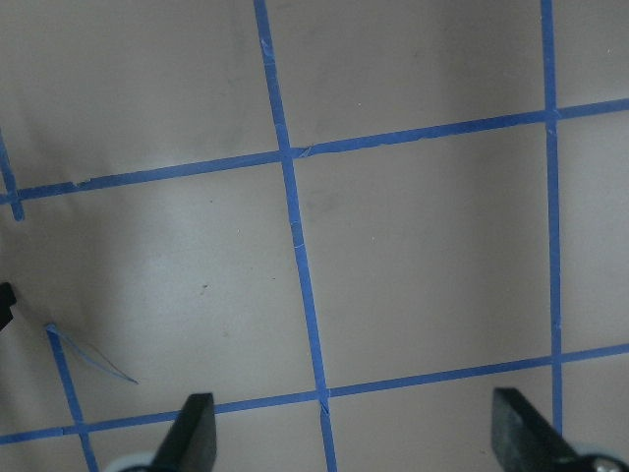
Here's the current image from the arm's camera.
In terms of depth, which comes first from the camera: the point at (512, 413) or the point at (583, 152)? The point at (512, 413).
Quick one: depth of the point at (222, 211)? Approximately 41.8 centimetres.
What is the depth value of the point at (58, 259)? Approximately 42.3 centimetres.
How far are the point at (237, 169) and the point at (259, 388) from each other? Approximately 21.9 centimetres.
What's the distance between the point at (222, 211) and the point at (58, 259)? Approximately 16.0 centimetres.
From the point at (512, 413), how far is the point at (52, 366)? Approximately 45.4 centimetres.
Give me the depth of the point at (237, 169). Approximately 40.9 centimetres.
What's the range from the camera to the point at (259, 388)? Approximately 45.9 centimetres.
